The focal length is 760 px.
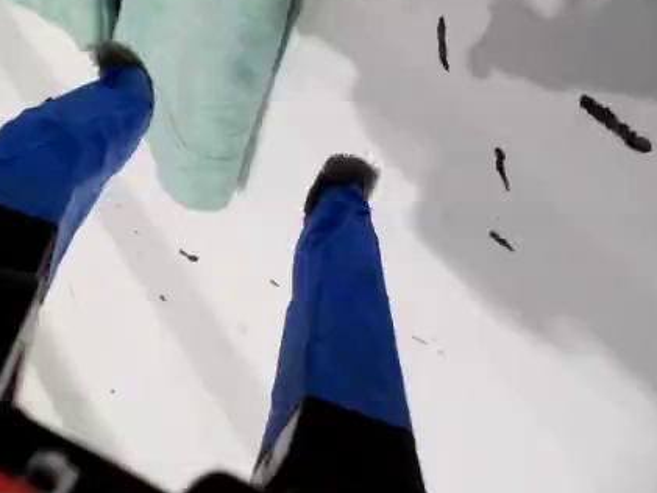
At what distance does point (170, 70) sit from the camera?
24.4 centimetres

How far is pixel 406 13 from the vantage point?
0.607 ft

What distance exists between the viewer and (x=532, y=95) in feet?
0.555

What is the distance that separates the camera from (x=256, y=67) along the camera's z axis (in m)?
0.224

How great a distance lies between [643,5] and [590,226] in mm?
49

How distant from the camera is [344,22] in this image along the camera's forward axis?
0.201 metres

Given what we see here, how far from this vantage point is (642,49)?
14.9cm

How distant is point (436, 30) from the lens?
0.181 meters

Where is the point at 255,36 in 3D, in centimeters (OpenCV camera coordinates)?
(-2.1, -5.9, 21.5)

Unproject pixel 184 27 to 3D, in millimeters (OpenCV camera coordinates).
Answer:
(-43, -66, 230)

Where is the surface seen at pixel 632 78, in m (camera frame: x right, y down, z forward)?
(0.060, -0.033, 0.153)

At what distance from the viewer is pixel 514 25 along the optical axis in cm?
16.6

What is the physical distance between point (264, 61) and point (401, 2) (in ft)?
0.172

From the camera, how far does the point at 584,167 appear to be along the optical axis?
6.63 inches
